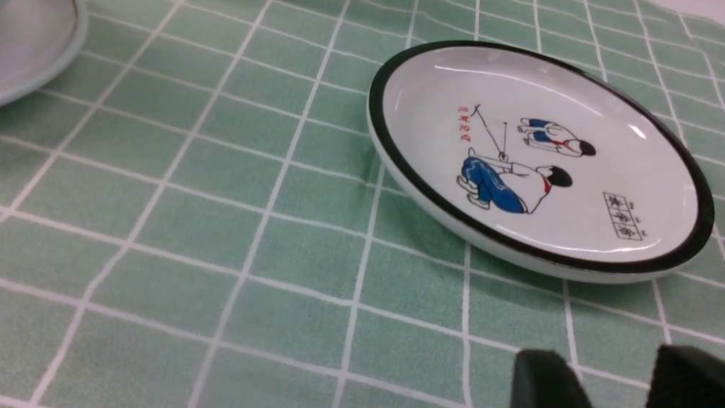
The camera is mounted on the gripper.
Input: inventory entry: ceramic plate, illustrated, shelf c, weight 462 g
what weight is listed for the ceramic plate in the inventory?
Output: the listed weight is 462 g.
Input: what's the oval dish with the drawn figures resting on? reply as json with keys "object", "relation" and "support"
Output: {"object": "oval dish", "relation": "on", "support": "tiled surface"}
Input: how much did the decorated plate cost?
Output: i can't tell the price of the plate from a photo.
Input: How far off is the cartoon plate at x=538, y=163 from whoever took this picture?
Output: 0.364 metres.
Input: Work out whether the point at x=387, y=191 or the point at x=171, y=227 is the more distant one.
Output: The point at x=387, y=191.
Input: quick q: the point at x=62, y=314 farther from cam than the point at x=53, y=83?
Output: No.
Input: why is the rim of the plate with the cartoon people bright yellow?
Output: it's not yellow, the rim is black
